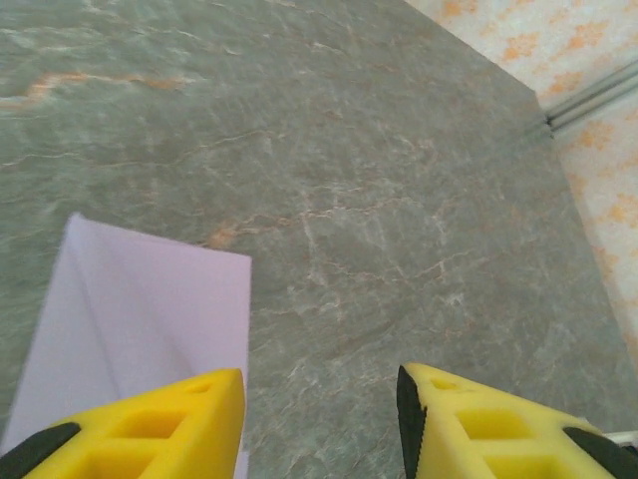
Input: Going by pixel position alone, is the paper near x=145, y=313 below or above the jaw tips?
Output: The paper near x=145, y=313 appears above the jaw tips in the picture.
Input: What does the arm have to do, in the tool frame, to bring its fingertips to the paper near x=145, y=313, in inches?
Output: You'd move 3.2 in to the left, 1.5 in down and 3.2 in forward.
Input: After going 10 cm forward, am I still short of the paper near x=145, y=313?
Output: Nope
